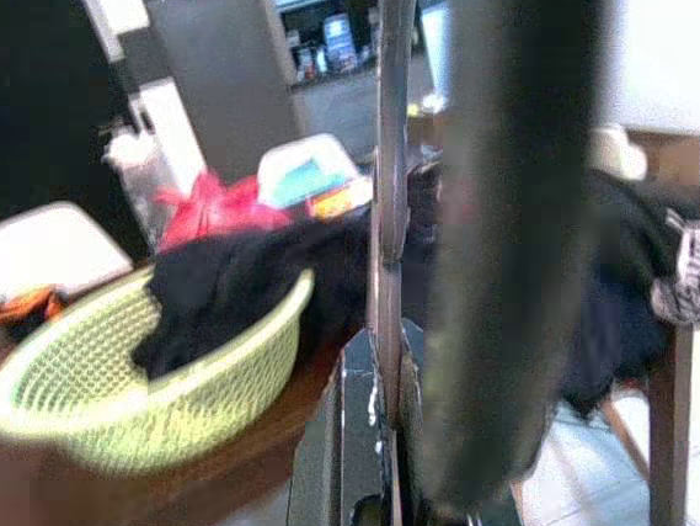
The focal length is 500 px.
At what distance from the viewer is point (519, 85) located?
1.97 inches

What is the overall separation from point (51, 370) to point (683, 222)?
0.60 metres

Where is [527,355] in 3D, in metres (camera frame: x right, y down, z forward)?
(0.024, 0.012, 0.068)

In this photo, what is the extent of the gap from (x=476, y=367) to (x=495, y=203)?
24 mm

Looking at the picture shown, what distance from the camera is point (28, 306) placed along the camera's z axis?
0.64m

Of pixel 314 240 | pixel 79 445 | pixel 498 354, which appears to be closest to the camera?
pixel 498 354

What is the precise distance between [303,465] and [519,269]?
0.04 meters

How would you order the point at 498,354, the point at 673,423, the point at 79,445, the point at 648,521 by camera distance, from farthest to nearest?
the point at 648,521, the point at 673,423, the point at 79,445, the point at 498,354

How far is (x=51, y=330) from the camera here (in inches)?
17.42

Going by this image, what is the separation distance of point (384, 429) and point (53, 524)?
1.322ft

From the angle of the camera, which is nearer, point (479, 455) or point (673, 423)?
point (479, 455)

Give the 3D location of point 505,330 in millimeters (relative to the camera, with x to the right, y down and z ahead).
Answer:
(21, 9, 67)

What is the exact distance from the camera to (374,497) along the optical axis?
2.77 inches

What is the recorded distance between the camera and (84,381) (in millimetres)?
453

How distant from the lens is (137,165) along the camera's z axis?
2.269 ft

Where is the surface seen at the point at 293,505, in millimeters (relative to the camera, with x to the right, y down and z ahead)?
(-8, 33, 68)

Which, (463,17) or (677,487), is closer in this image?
(463,17)

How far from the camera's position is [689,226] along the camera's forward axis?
0.49m

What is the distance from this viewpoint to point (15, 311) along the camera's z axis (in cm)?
64.4

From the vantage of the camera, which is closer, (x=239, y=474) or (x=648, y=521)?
(x=239, y=474)

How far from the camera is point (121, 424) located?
1.048ft

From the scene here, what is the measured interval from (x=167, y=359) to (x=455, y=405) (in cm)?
43.0

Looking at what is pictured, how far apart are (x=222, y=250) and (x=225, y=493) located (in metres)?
0.21
